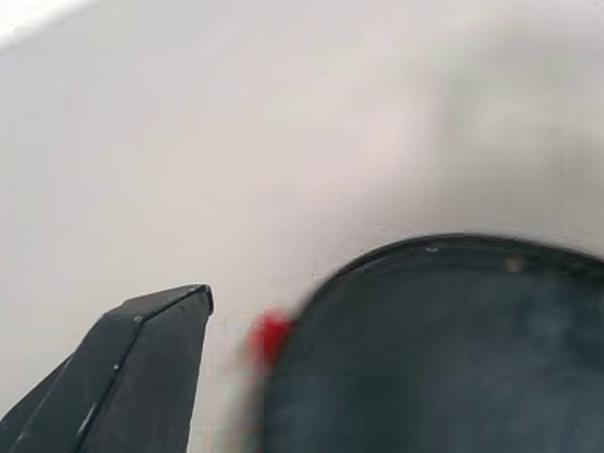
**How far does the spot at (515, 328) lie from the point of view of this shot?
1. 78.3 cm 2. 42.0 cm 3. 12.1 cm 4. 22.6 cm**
4

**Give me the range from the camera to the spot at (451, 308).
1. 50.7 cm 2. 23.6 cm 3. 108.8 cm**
2

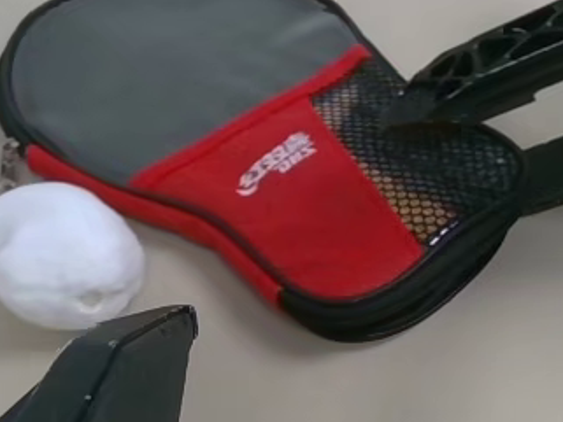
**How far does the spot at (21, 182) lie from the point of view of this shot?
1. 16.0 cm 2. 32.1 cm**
2

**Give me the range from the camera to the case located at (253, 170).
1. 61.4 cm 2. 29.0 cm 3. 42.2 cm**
2

